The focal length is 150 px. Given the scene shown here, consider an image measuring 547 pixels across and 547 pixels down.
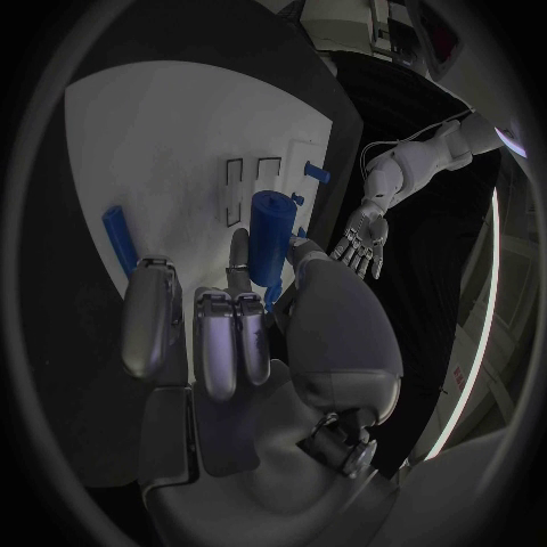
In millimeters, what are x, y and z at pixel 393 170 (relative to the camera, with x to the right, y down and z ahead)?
(331, -219, 294)

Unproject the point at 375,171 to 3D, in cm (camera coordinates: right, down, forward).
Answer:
(28.3, -21.8, 31.9)

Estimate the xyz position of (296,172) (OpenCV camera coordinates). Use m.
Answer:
(0.043, -0.129, 0.224)

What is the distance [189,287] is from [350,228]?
0.365 m

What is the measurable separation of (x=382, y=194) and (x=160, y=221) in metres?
0.455

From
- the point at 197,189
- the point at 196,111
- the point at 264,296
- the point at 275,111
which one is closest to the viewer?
the point at 196,111

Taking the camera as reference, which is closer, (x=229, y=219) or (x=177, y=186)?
(x=177, y=186)

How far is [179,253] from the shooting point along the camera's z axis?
13.3 cm

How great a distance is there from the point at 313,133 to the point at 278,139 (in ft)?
0.341

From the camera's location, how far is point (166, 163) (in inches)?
3.51

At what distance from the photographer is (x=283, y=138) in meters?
0.173

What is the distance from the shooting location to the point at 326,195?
16.12 inches

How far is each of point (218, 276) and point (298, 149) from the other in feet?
0.610

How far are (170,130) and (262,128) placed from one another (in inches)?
3.97

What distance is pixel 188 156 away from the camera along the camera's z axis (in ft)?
0.329

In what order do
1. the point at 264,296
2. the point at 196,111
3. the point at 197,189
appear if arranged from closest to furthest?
the point at 196,111 < the point at 197,189 < the point at 264,296

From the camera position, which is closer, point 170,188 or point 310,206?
point 170,188

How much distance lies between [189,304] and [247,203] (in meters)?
0.112

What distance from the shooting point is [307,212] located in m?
0.335

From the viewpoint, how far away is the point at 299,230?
1.059ft

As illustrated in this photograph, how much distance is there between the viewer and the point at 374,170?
322mm

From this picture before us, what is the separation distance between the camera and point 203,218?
0.140 m

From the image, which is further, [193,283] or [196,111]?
[193,283]
